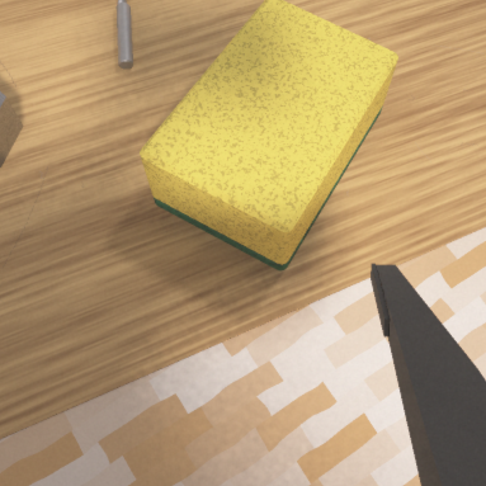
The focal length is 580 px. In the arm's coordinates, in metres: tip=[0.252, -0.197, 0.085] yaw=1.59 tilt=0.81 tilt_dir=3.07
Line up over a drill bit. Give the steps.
Drill bit: at (123, 10)
Where the gripper would land if it went straight down: (202, 355)
Gap right in the image ≈ -0.050 m
Gap up in the image ≈ 0.167 m
Image right, in the arm's axes = (cos(yaw), sin(yaw)) = (cos(1.59), sin(1.59)) = (-0.019, 1.000)
Image up, in the arm's axes = (-sin(yaw), cos(yaw)) = (-1.000, -0.019)
Move = gap right × image right + gap up × image up = -0.050 × (-0.019, 1.000) + 0.167 × (-1.000, -0.019) = (-0.166, -0.053) m
Target = tip + move = (0.252, -0.197) + (-0.166, -0.053) = (0.086, -0.250) m
Distance to move = √((-0.166)² + (-0.053)²) = 0.174 m
Lined up to begin with (within 0.02 m)? 0.174 ≥ 0.02, so no
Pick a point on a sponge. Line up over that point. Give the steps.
Sponge: at (269, 131)
Where the gripper would land if it went straight down: (202, 355)
Gap right in the image ≈ 0.022 m
Gap up in the image ≈ 0.076 m
Image right, in the arm's axes = (cos(yaw), sin(yaw)) = (cos(1.59), sin(1.59)) = (-0.019, 1.000)
Image up, in the arm's axes = (-sin(yaw), cos(yaw)) = (-1.000, -0.019)
Move = gap right × image right + gap up × image up = 0.022 × (-0.019, 1.000) + 0.076 × (-1.000, -0.019) = (-0.076, 0.021) m
Target = tip + move = (0.252, -0.197) + (-0.076, 0.021) = (0.176, -0.176) m
Distance to move = √((-0.076)² + 0.021²) = 0.079 m
Lined up to begin with (within 0.02 m)? 0.079 ≥ 0.02, so no
